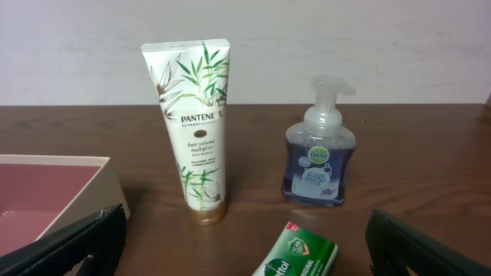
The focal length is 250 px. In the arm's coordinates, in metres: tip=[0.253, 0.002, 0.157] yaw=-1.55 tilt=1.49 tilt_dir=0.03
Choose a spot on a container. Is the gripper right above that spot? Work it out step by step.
Container: pixel (194, 122)
Going straight down, the gripper lands: below the picture
Error right in the picture ≈ -0.051 m
Error up in the picture ≈ 0.153 m
Picture right, in the arm's axes = (cos(yaw), sin(yaw)) = (cos(-1.55), sin(-1.55)) = (0.021, -1.000)
Picture up, in the arm's axes = (-sin(yaw), cos(yaw)) = (1.000, 0.021)
Move = error right * picture right + error up * picture up = -0.051 * (0.021, -1.000) + 0.153 * (1.000, 0.021) = (0.152, 0.054) m
New position = tip + move = (0.253, 0.002) + (0.152, 0.054) = (0.405, 0.056) m
Distance to move = sqrt(0.152^2 + 0.054^2) = 0.161 m
Lined up (within 0.02 m)? 0.161 >= 0.02, so no
